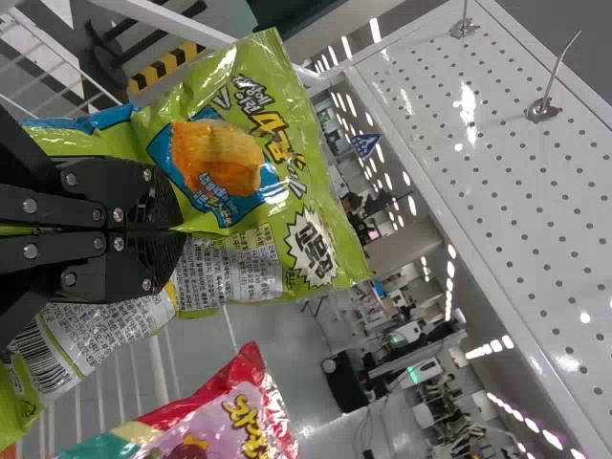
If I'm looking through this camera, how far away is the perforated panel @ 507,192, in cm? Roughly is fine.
36

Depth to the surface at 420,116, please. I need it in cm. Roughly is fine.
42

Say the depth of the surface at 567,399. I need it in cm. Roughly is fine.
29

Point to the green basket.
not in the image

